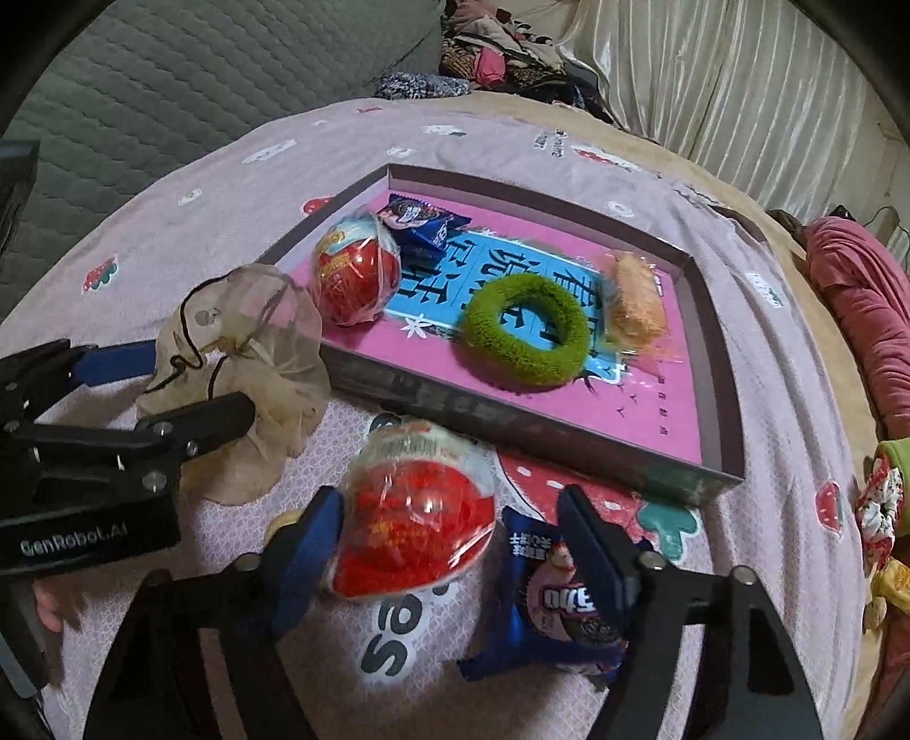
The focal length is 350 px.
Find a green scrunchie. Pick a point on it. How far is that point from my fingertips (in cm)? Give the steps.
Where the fingertips would meet: pixel (454, 494), depth: about 12.9 cm
Green scrunchie: pixel (532, 366), depth: about 16.6 cm
Ahead = object depth - fingertip depth = 16.6 - 12.9 = 3.7 cm
Right of the fingertips: about 3.8 cm
Down from the fingertips: about -5.2 cm
Distance = sqrt(ahead^2 + right^2 + down^2) = sqrt(3.7^2 + 3.8^2 + (-5.2)^2) = 7.4 cm
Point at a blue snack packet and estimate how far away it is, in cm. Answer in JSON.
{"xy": [421, 227], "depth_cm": 21.8}
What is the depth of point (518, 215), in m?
0.283
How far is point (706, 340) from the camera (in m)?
0.204
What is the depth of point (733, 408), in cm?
15.7
